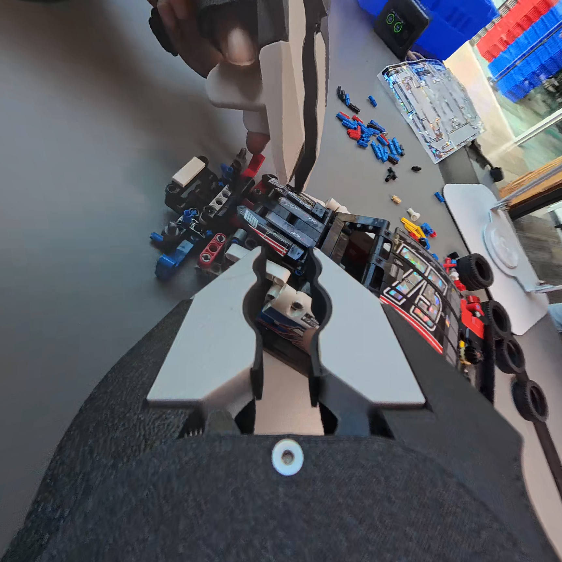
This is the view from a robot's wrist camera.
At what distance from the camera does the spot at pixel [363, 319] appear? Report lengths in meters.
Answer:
Maybe 0.086m.
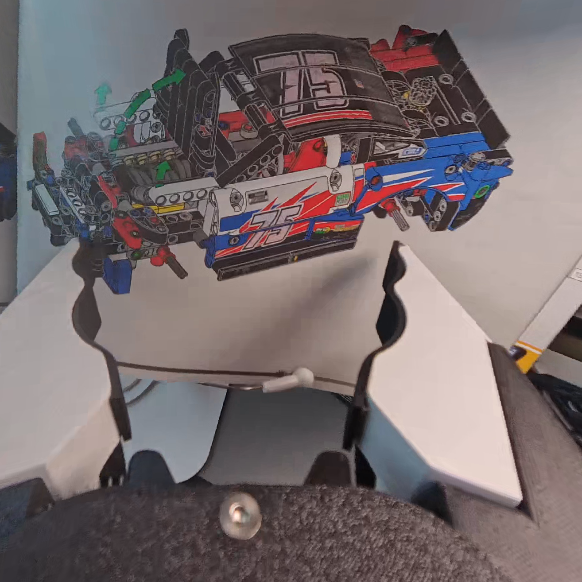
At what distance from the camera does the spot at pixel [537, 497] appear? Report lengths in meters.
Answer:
Maybe 0.064m.
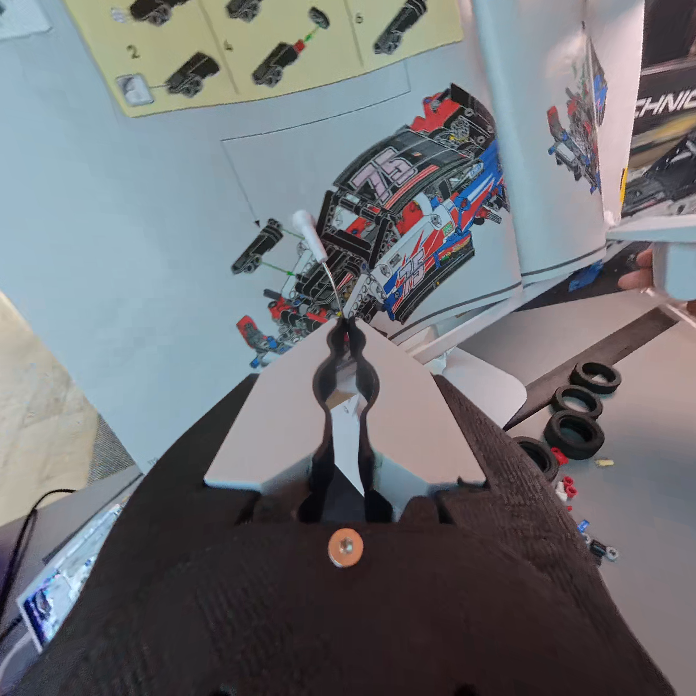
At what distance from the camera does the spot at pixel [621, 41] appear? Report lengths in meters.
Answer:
Maybe 0.257m.
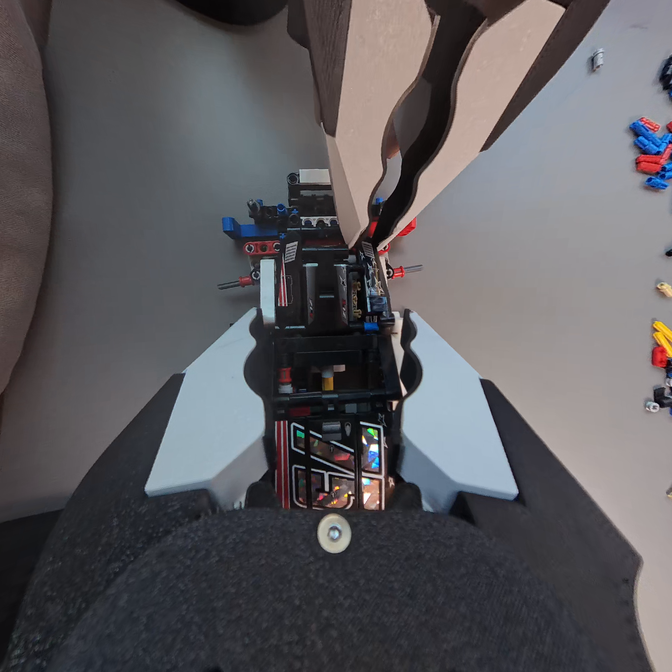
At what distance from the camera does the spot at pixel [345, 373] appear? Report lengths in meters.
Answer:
Maybe 0.169m.
